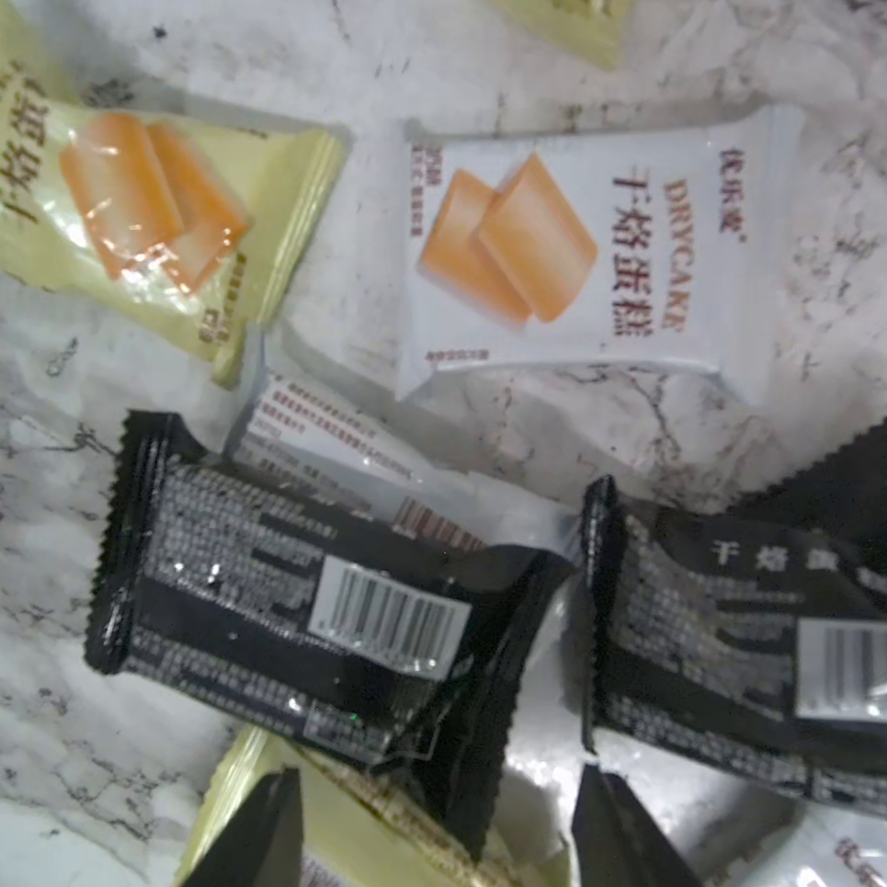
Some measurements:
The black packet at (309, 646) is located 1.3 inches from the end effector's fingertips.
